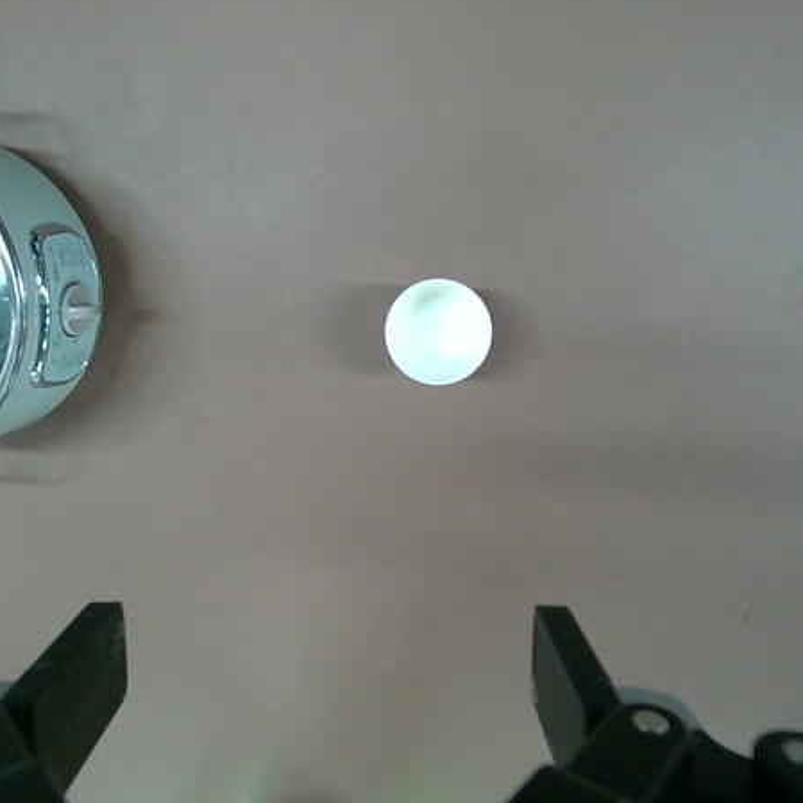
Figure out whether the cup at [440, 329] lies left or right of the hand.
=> Right
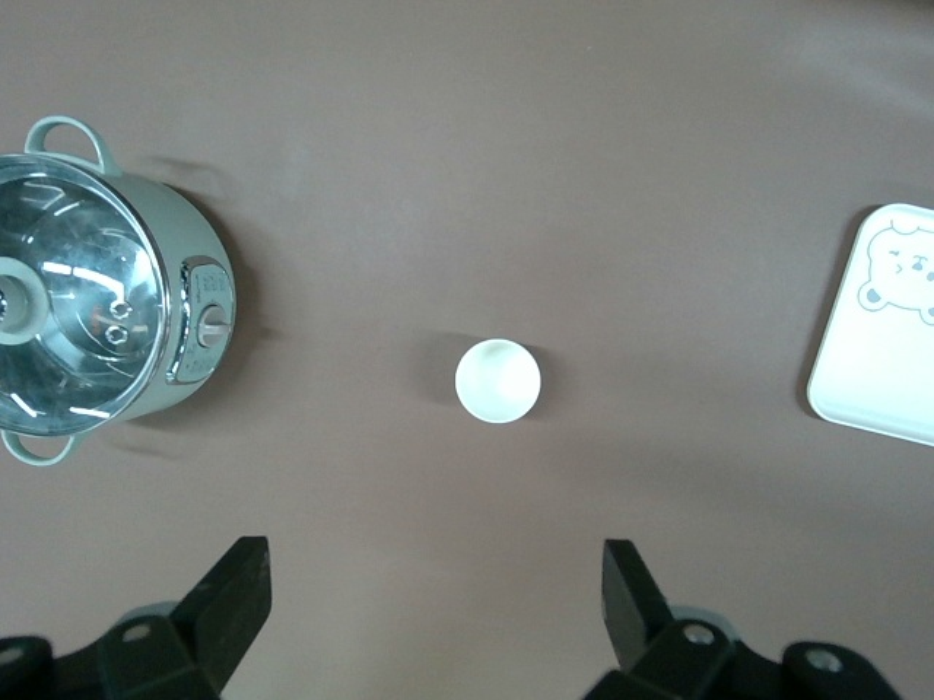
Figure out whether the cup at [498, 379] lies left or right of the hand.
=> Right
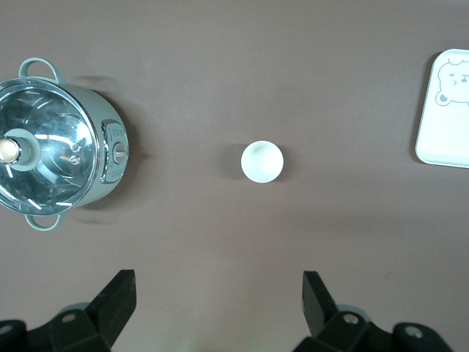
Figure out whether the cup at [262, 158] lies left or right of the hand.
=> Right
